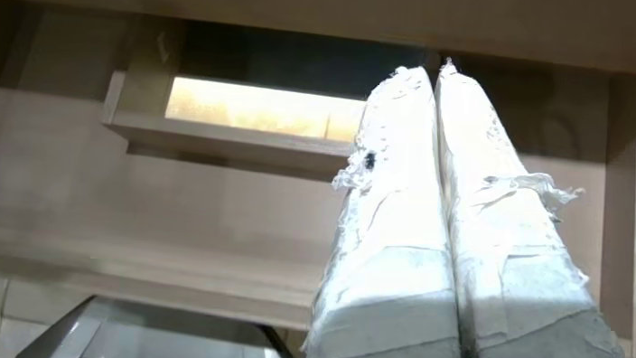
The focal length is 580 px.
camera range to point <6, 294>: 110.4cm
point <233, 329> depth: 80.9cm
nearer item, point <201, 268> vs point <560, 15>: point <560, 15>
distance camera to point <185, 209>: 84.7cm
